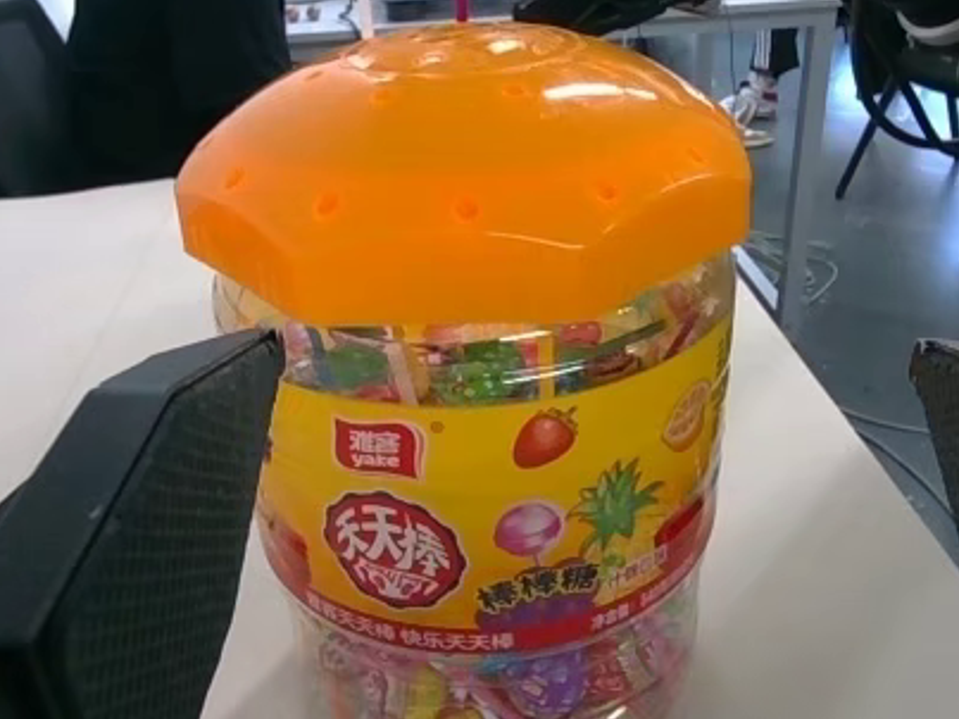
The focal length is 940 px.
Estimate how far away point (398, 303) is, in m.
0.190
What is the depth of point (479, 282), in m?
0.187
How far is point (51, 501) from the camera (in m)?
0.063
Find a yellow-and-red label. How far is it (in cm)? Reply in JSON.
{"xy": [510, 527], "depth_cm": 20.2}
